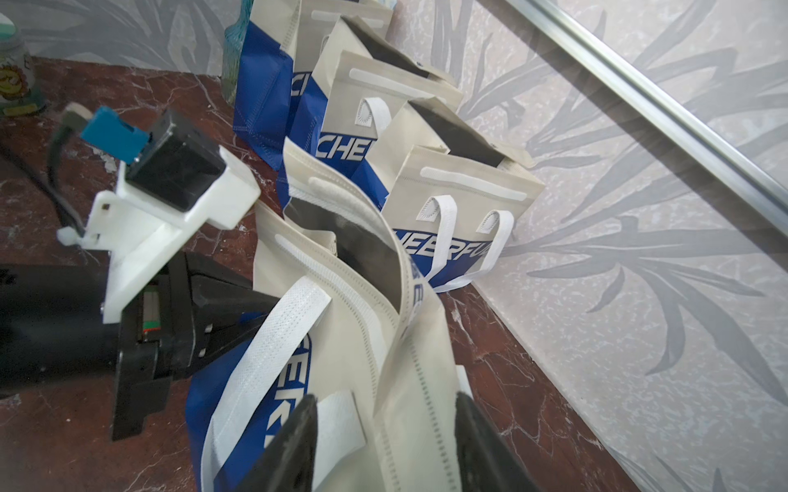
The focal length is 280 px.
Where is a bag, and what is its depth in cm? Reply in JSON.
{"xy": [452, 190], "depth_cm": 27.6}
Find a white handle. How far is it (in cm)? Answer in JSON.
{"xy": [502, 217], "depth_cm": 30.5}
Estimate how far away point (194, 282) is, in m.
0.166
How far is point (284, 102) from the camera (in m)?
0.415
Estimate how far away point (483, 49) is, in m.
0.503
